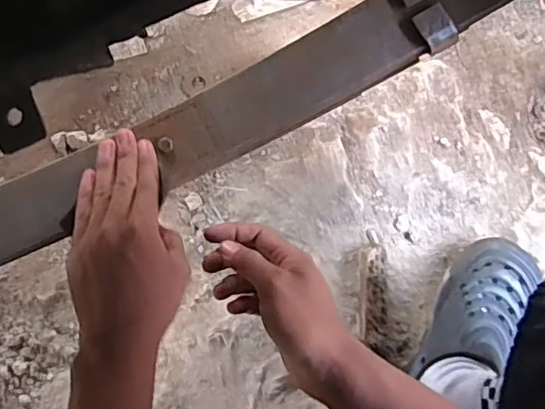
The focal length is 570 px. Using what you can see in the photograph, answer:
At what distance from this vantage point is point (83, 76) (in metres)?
0.758

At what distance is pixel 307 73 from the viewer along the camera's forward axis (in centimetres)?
51.7

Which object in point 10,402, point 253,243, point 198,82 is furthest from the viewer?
point 198,82

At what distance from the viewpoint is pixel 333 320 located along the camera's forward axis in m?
0.452

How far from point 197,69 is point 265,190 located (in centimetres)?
19.9

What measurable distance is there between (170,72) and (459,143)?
0.399 metres

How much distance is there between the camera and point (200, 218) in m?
0.745

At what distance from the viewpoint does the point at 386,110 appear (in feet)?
2.524

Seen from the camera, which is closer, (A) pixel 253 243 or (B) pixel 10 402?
(A) pixel 253 243

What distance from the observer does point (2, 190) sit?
0.477 m

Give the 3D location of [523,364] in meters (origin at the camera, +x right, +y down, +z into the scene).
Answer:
(0.213, 0.133, 0.554)

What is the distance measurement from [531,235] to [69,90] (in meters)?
0.626

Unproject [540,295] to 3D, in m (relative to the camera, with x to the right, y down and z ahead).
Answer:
(0.234, 0.075, 0.561)

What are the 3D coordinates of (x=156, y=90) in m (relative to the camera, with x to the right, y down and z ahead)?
(-0.163, -0.161, 0.777)

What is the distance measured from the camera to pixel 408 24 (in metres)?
0.493

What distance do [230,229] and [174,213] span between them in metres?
0.249

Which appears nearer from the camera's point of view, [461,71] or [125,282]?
[125,282]

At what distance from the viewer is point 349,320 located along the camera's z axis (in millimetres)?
752

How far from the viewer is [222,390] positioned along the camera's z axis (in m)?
0.725

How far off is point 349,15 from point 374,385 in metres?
0.301

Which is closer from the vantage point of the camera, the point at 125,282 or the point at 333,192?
the point at 125,282

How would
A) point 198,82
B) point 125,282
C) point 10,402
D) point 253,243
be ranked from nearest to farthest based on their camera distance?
1. point 125,282
2. point 253,243
3. point 10,402
4. point 198,82

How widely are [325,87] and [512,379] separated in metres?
0.305
